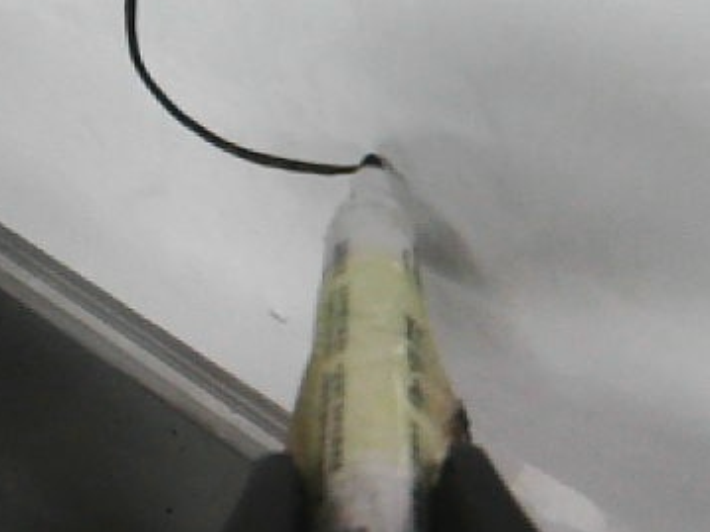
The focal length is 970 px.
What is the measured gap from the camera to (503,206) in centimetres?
17.1

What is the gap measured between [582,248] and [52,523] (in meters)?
1.085

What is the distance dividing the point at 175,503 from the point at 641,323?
1.012 metres

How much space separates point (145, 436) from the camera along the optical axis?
114.1cm

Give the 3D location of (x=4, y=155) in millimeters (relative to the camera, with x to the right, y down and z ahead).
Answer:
(-89, -28, 249)

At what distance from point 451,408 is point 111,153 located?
127mm

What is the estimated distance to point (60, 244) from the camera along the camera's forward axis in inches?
10.03

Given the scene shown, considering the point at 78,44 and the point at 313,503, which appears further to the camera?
the point at 78,44

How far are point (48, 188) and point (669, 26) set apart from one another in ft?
0.534

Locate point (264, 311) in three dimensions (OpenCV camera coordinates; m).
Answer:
(-0.021, 0.010, 0.222)

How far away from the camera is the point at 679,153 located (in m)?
0.148

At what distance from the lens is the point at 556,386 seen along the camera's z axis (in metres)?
0.184

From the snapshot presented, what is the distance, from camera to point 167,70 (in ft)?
0.663

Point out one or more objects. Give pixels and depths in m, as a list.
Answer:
- hook [224, 145]: 0.202 m
- marker [366, 325]: 0.130 m

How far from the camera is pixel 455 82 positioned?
16.4 cm

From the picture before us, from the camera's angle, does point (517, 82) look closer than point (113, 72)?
Yes

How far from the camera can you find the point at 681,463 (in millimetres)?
176

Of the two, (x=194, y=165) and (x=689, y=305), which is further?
(x=194, y=165)
